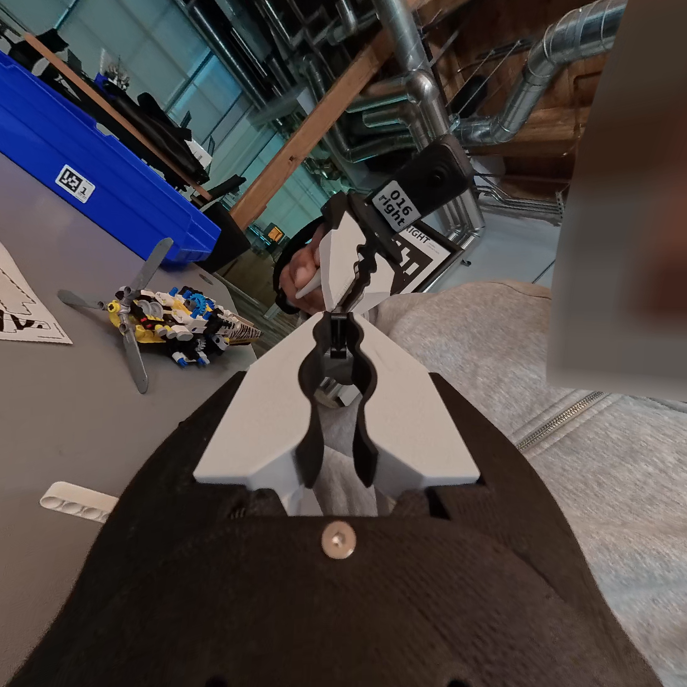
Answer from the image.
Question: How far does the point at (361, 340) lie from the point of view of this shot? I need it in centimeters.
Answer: 11.3 cm

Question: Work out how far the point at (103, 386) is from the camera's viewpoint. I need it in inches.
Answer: 7.8 in

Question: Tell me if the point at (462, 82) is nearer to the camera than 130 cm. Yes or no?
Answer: No

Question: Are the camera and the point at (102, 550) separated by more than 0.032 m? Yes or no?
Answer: Yes

